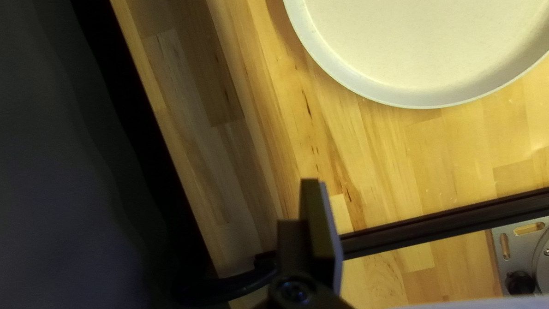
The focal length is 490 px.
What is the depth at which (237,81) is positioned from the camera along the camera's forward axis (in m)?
0.462

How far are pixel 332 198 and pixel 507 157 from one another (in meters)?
0.165

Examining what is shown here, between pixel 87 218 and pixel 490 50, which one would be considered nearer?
pixel 490 50

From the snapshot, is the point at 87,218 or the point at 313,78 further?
the point at 87,218

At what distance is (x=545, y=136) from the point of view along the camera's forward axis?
455 millimetres

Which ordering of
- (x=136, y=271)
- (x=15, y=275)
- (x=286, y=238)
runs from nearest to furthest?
(x=286, y=238) → (x=15, y=275) → (x=136, y=271)

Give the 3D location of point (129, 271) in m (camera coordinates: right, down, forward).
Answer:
(-0.167, 0.135, 0.551)

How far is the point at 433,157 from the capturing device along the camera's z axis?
18.44 inches

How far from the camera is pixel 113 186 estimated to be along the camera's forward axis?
1.875 ft

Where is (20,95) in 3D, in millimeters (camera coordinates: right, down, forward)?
(-238, -55, 459)

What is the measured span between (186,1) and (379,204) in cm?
26.1

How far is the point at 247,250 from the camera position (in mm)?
511

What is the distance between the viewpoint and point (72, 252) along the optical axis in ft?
1.529

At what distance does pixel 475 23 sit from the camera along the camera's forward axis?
0.432 metres

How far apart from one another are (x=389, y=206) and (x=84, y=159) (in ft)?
1.071

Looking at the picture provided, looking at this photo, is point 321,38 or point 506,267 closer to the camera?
point 321,38

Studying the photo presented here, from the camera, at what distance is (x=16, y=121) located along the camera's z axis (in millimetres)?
445

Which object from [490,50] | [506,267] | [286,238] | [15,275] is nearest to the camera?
[286,238]

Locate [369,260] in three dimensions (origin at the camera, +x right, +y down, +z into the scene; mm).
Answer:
(98, 110, 502)

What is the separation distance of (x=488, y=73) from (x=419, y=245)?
0.174 m

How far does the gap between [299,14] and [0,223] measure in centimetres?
30.3

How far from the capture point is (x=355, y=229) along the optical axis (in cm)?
49.5

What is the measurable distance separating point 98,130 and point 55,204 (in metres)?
0.137
